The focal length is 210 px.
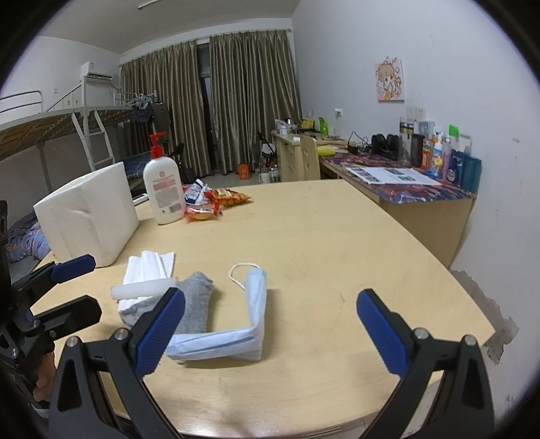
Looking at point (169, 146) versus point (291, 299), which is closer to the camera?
point (291, 299)

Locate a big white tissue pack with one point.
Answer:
(87,215)

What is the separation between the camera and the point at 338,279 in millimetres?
249

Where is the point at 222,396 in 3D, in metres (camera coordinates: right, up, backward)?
(-0.040, -0.141, -0.129)

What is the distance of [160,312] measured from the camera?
0.270 feet

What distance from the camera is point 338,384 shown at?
134 mm

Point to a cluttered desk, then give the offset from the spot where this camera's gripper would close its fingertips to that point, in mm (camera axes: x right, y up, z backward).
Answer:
(422,199), offset (424, 123, -332)

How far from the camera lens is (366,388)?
0.407ft

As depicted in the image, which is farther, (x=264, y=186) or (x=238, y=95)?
(x=238, y=95)

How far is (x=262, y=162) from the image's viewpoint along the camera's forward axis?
3.085 metres

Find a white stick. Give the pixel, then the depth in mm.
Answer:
(144, 290), 231 mm

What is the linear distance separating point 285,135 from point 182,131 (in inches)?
80.81

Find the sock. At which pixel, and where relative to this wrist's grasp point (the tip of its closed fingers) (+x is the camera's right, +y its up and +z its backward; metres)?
[195, 304], offset (-0.077, -0.039, -0.064)

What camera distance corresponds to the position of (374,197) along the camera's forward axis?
505 mm

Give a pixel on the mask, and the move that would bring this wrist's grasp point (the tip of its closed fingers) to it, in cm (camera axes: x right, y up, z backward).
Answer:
(236, 341), offset (-2.7, -4.9, -1.3)

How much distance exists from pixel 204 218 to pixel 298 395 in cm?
36.4

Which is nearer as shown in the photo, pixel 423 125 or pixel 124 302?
pixel 124 302

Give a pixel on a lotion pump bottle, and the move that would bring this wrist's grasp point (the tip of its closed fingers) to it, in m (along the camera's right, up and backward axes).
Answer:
(164, 188), offset (-0.219, 0.122, -0.254)

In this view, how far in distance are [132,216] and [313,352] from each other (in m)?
0.441

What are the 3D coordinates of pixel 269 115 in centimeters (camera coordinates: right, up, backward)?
(-0.6, 195.9, -317.7)

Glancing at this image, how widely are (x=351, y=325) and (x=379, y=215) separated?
0.910ft

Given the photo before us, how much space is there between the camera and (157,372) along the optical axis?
143 millimetres

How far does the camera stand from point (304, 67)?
2389mm
